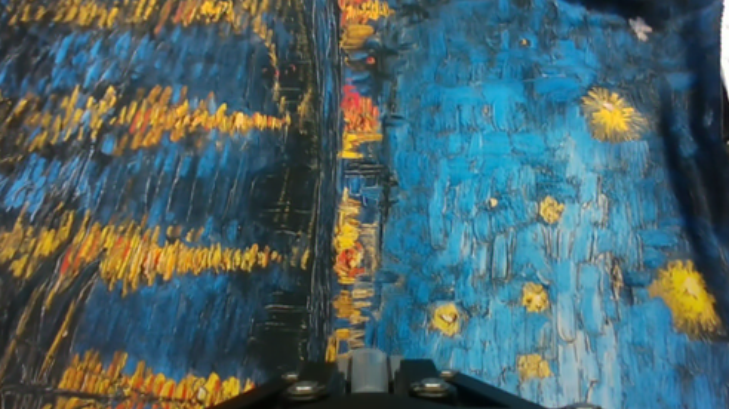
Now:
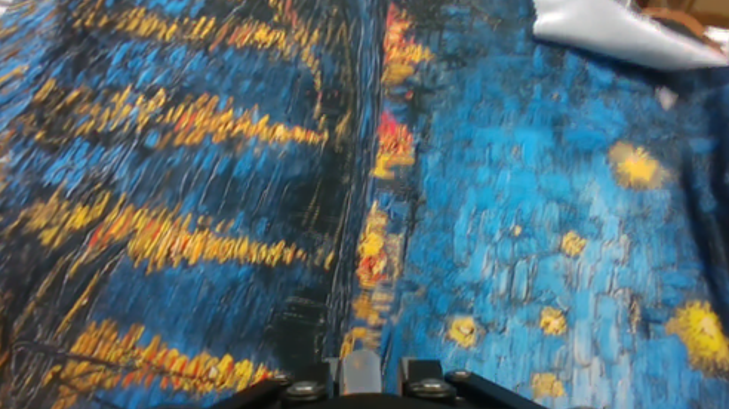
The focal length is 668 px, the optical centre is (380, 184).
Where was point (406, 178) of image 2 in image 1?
[376, 157]
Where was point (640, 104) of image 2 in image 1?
[614, 41]
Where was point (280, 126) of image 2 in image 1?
[240, 114]
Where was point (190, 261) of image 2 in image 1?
[164, 277]
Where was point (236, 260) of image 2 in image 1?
[211, 270]
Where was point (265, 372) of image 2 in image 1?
[254, 387]
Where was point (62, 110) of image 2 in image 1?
[13, 123]
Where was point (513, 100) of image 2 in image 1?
[480, 51]
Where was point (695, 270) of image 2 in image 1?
[676, 226]
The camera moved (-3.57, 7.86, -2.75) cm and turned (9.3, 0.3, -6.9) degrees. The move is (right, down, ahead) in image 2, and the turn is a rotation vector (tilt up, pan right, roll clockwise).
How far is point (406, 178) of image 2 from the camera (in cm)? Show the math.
Same point in image 1: (376, 157)
Lens distortion: small
Corrected for the turn = (376, 157) rotated by (-9.3, -0.3, 6.9) degrees = (369, 265)
Shift in y = 265 − 178 = 87 px
Pixels from centre = 265 − 184 = 81 px
Depth = (focal length × move down − pixels from centre × move ahead) ÷ shift = (668 × 7.86 − 81 × (-2.75)) ÷ 87 = (5250.48 − (-222.75)) ÷ 87 = 5473.23 ÷ 87 = 62.9 cm
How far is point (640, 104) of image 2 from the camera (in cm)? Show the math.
Same point in image 1: (614, 41)
Lens distortion: small
Corrected for the turn = (614, 41) rotated by (-9.3, -0.3, 6.9) degrees = (615, 180)
Shift in y = 180 − 104 = 76 px
Pixels from centre = 180 − 184 = -4 px
Depth = (focal length × move down − pixels from centre × move ahead) ÷ shift = (668 × 7.86 − (-4) × (-2.75)) ÷ 76 = (5250.48 − 11) ÷ 76 = 5239.48 ÷ 76 = 68.9 cm
